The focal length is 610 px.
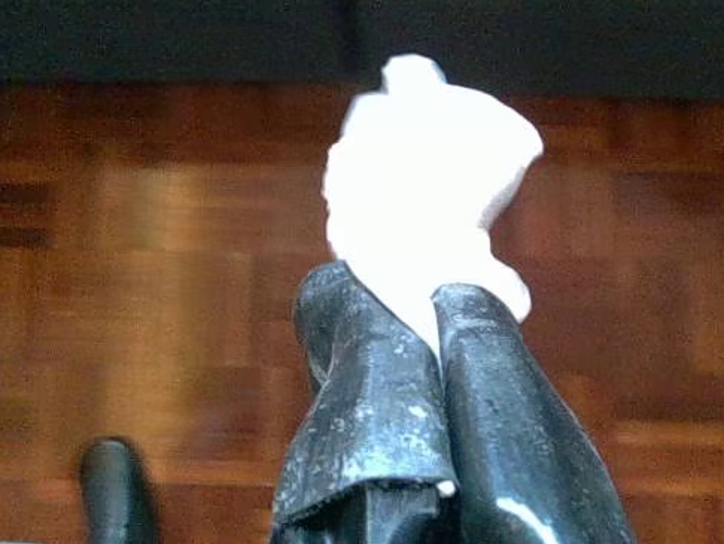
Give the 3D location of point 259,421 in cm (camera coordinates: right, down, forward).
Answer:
(-11.3, 16.5, 67.7)

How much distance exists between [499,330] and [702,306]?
74.2 centimetres

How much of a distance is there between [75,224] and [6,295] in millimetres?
110

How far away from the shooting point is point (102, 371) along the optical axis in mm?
689

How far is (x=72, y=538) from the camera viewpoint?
2.198ft

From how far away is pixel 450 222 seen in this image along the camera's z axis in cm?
9.8

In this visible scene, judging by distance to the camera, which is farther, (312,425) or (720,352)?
(720,352)

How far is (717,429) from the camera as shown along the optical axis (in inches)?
26.26

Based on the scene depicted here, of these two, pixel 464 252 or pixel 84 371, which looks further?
pixel 84 371

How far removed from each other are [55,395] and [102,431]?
0.215ft

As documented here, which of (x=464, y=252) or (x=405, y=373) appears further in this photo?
(x=464, y=252)

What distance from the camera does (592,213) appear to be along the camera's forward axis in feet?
2.315

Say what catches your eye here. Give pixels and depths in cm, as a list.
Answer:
- crumpled white wad [425,170]: 11.0 cm
- parquet floor [106,215]: 72.7 cm

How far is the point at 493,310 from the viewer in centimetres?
7.3

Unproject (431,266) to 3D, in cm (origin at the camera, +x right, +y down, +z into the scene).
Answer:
(1.0, -0.1, 8.4)

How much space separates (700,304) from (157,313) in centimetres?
64.2

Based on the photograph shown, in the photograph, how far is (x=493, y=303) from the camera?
0.075 meters

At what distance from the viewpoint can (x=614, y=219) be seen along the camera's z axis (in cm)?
70.7
